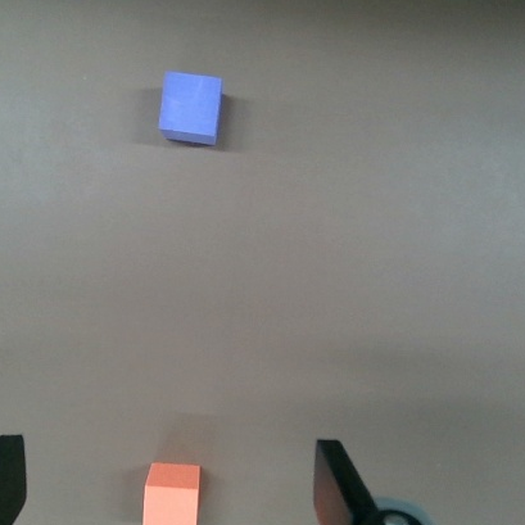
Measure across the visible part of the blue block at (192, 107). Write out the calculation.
Real size: about 5.9 cm
Endpoints: (162, 104), (218, 111)
Size in the image = sqrt((218 - 162)^2 + (111 - 104)^2) = 56 px
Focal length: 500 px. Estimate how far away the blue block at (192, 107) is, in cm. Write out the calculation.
Distance from the camera = focal length * real size / size in the image = 500 * 5.9 / 56 = 52.7 cm
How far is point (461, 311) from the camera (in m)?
0.588
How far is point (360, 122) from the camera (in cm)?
57.2
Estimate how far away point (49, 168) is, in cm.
58.2
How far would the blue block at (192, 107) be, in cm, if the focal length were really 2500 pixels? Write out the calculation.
Distance from the camera = focal length * real size / size in the image = 2500 * 5.9 / 56 = 263.4 cm
